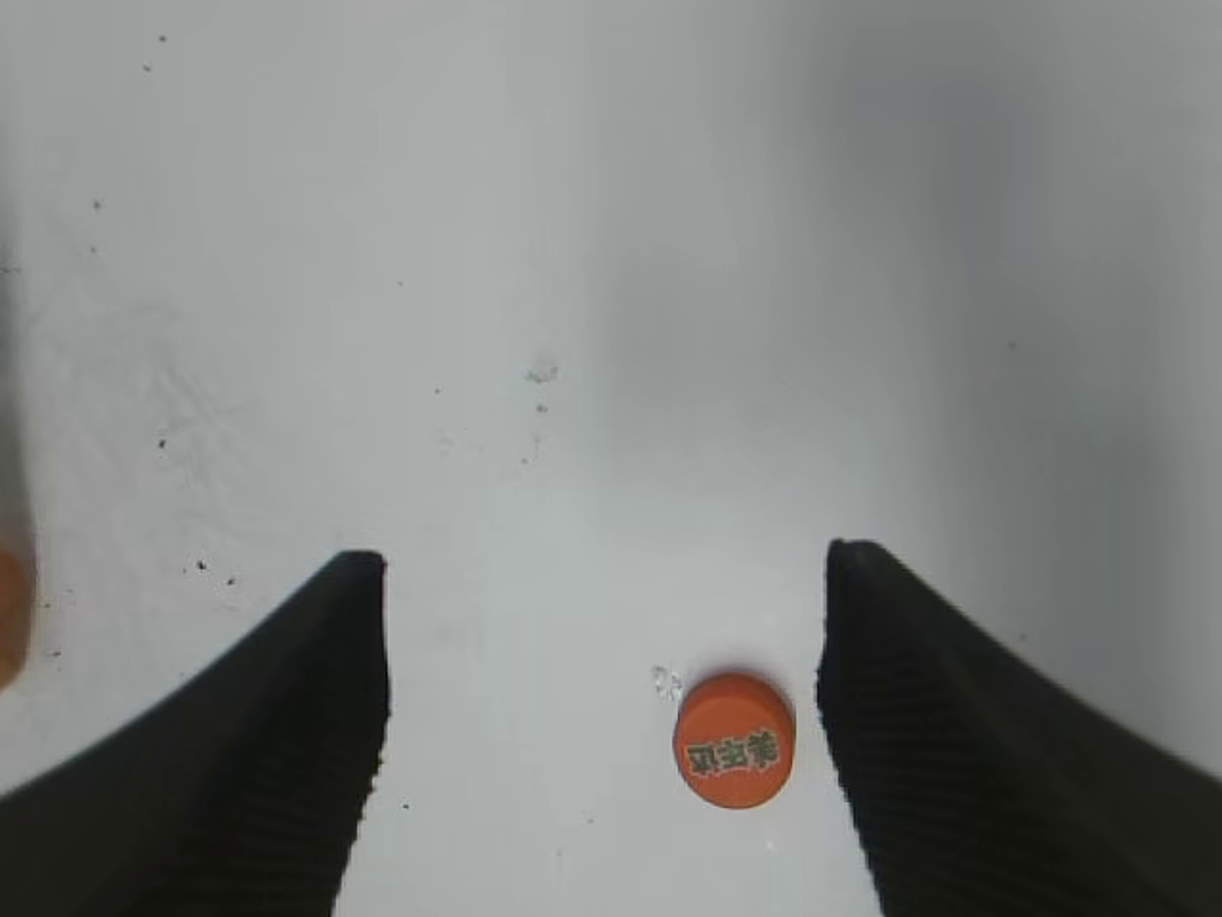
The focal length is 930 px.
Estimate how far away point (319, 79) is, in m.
0.243
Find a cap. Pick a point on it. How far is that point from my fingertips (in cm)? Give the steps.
Where the fingertips would meet: pixel (606, 620), depth ≈ 12.1 cm
Cap: pixel (736, 730), depth ≈ 22.4 cm
Forward = object depth - fingertip depth = 22.4 - 12.1 = 10.3 cm
Right of the fingertips ≈ 3.0 cm
Down from the fingertips ≈ 4.8 cm
Total distance = √(forward² + right² + down²) = √(10.3² + 3.0² + 4.8²) = 11.8 cm
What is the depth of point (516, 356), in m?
0.239
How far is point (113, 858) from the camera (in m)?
0.061
